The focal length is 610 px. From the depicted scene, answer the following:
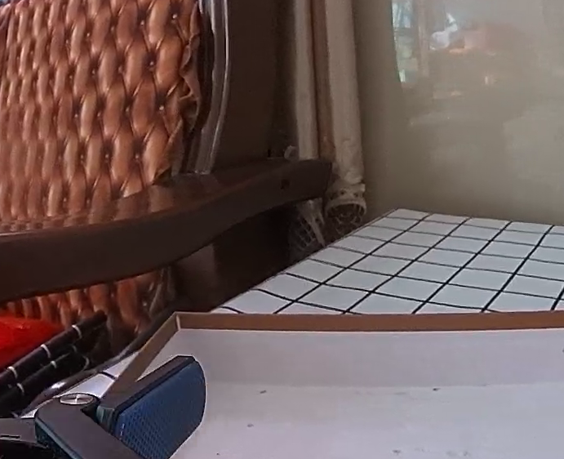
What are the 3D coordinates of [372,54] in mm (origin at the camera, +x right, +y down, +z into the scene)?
(108, -218, 735)

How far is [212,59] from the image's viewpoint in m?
0.655

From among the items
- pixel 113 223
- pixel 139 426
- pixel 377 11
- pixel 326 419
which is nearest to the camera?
pixel 139 426

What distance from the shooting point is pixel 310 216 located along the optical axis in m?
0.772

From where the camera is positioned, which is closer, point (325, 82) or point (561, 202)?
point (561, 202)

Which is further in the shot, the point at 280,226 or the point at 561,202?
the point at 280,226

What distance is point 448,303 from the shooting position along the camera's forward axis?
45.6cm

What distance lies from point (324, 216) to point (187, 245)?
0.271 metres

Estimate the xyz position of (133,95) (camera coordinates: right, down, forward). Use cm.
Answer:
(-17.8, -15.4, 69.4)

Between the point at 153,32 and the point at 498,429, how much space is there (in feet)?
1.899

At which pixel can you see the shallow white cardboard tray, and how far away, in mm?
[457, 322], 325 mm

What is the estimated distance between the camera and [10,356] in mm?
650

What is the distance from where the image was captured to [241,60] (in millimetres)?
659

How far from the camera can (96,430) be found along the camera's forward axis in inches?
3.51

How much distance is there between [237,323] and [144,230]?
0.583 feet

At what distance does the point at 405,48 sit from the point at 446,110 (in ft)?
0.303

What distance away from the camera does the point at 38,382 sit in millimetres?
595

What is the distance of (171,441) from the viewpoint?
118mm
